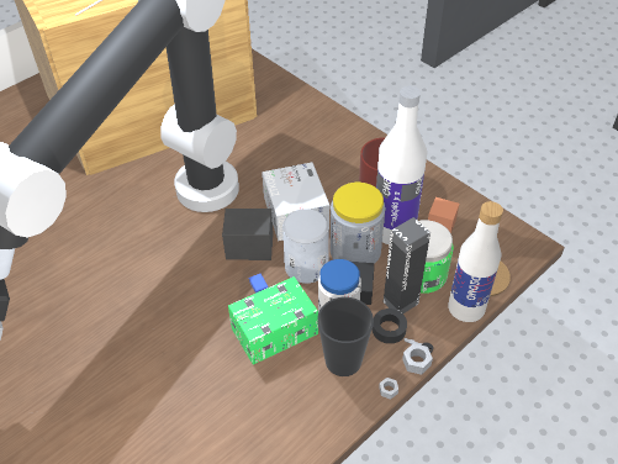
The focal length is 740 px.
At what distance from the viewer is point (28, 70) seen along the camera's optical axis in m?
1.612

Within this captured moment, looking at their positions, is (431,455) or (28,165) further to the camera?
(431,455)

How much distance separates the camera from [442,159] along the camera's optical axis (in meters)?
2.670

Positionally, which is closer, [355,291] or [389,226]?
[355,291]

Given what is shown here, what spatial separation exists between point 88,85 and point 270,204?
0.428 meters

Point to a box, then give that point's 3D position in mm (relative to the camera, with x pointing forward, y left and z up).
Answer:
(273, 320), at (1107, 54, -133)

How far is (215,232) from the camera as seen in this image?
4.307 feet

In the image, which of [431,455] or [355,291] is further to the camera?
[431,455]

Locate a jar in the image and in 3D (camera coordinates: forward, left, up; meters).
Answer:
[357, 222], at (1.163, -0.076, 0.014)

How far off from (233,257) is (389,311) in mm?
285

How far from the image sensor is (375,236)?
119.8 cm

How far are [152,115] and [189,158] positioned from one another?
0.545 feet

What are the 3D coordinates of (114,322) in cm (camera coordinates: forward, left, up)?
(118.5, 31.4, -14.6)

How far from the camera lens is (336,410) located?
42.40 inches

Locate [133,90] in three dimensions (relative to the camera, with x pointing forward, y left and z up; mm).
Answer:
(1335, 315, 254)

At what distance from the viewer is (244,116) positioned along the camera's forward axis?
59.23 inches

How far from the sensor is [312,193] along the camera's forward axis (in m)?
1.283

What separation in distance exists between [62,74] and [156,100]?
0.602 ft

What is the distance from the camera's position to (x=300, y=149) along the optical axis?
4.777ft
